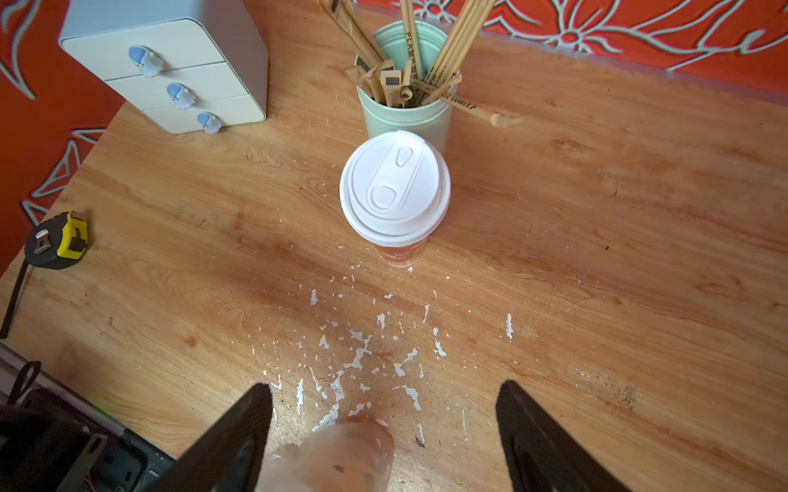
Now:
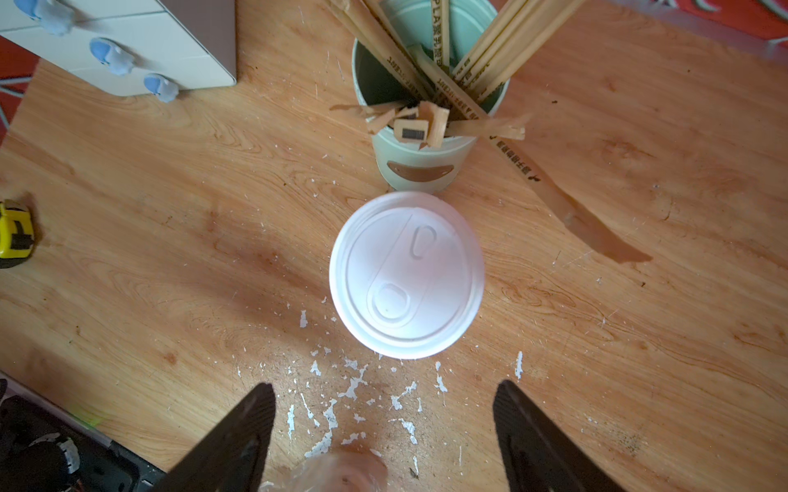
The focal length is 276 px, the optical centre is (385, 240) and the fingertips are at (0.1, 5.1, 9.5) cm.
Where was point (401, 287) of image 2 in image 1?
[391, 186]
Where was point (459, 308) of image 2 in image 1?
[436, 197]
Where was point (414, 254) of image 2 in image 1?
[399, 164]
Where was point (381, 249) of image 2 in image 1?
[375, 163]
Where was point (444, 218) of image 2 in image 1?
[419, 141]
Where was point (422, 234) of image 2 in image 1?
[403, 151]
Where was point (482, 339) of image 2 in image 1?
[473, 304]
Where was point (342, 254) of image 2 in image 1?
[348, 171]
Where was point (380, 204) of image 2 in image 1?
[374, 138]
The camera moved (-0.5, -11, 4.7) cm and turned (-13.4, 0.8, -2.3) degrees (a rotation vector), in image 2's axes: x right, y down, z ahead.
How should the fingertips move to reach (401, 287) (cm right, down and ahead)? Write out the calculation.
Match in image 1: (391, 186)
Lens distortion: small
Without the rotation = (391, 186) rotated by (13.4, -0.8, 2.3) degrees = (391, 115)
Parallax in y = 115 - 287 = -172 px
Pixels from centre = 115 - 240 = -125 px
Depth = (focal length · move down - pixels from centre · move ahead) / parallax = (276 · (-11) - (-125) · 4.7) / (-172) = (-3036 - (-587.5)) / (-172) = -2448.5 / (-172) = 14.2 cm
Right of the camera = (x - centre x) · depth / focal length = (401 - 385) · 14.2 / 276 = 0.8 cm
Down from the camera = (y - centre y) · depth / focal length = (287 - 240) · 14.2 / 276 = 2.4 cm
From the fingertips = (right, down, depth) - fingertips = (0.8, 2.4, 14.2) - (0.1, 5.1, 9.5) = (0.7, -2.7, 4.7) cm
If I closed now, would that point be between the fingertips? no
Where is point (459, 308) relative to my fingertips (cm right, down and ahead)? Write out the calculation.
Match in image 1: (436, 197)
Lens distortion: small
Without the rotation = (436, 197) rotated by (13.4, -0.8, 2.3) degrees = (438, 130)
Parallax in y = 130 - 308 = -178 px
Pixels from centre = 130 - 240 = -110 px
Depth = (focal length · move down - pixels from centre · move ahead) / parallax = (276 · (-11) - (-110) · 4.7) / (-178) = (-3036 - (-517)) / (-178) = -2519 / (-178) = 14.2 cm
Right of the camera ≈ 3.8 cm
Down from the camera ≈ 3.3 cm
From the fingertips = (right, down, depth) - fingertips = (3.8, 3.3, 14.2) - (0.1, 5.1, 9.5) = (3.7, -1.8, 4.7) cm
If I closed now, would that point be between the fingertips? no
